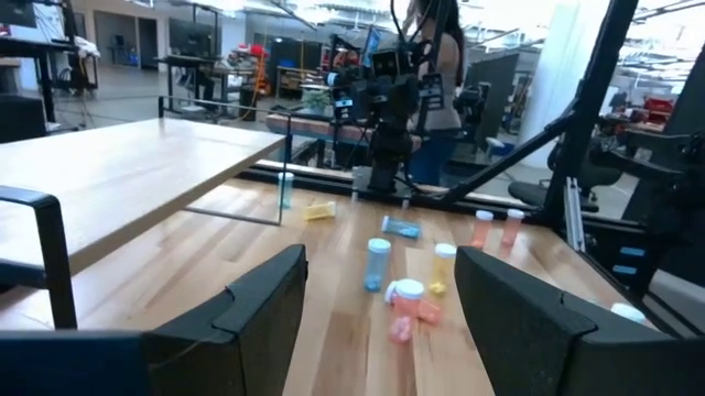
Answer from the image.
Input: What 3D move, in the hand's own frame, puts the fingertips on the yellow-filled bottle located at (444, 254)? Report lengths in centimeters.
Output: 9.6 centimeters right; 15.2 centimeters down; 28.6 centimeters forward.
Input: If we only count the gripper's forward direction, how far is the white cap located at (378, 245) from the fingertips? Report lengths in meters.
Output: 0.282 meters.
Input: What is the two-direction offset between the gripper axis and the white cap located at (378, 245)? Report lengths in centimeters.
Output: 1.6 centimeters right; 13.8 centimeters down.
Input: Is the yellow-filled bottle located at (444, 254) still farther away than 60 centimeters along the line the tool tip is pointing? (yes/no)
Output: No.
